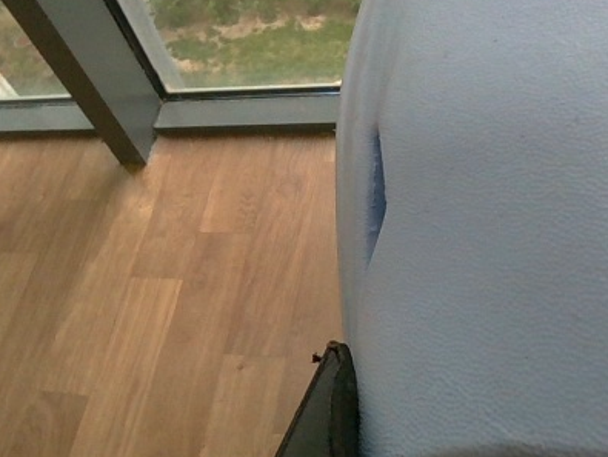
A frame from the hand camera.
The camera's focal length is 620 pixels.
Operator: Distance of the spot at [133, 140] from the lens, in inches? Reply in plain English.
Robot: Maybe 45.9 inches.
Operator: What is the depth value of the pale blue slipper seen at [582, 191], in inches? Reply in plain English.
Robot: Depth: 2.7 inches.
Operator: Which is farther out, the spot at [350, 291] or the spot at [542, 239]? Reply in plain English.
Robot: The spot at [350, 291], it's more distant.
